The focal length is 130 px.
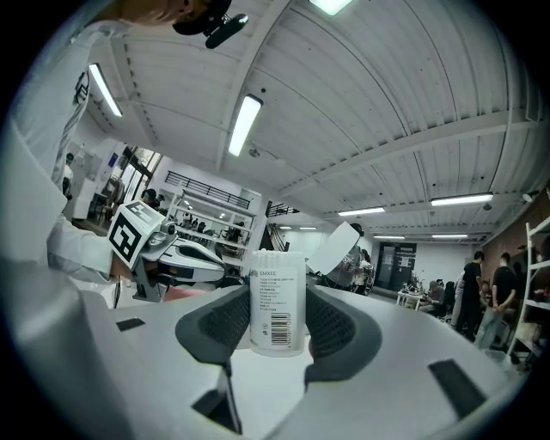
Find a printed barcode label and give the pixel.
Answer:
[280,328]

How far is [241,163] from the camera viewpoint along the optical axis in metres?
3.185

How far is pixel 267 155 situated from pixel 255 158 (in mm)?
374

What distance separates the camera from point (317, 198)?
396.2 centimetres

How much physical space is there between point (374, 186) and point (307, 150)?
177.0 cm

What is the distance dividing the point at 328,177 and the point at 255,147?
5.288 feet

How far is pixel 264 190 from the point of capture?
158.63 inches

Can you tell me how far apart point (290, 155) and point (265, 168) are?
3.001ft

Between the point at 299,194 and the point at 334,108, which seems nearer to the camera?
the point at 334,108

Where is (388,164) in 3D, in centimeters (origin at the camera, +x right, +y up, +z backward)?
(195.9, 98.7, -176.1)

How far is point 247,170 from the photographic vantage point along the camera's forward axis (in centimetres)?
347.0

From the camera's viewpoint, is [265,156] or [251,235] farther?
[251,235]

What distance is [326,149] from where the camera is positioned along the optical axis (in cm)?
203.1

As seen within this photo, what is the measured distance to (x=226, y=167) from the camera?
3510 millimetres

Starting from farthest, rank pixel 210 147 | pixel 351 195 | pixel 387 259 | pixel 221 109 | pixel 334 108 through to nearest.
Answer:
pixel 387 259 → pixel 351 195 → pixel 210 147 → pixel 221 109 → pixel 334 108

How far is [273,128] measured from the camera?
1876 millimetres

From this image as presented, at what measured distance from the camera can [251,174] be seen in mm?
3606

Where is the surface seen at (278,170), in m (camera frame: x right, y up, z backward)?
(0.037, 1.242, -3.098)
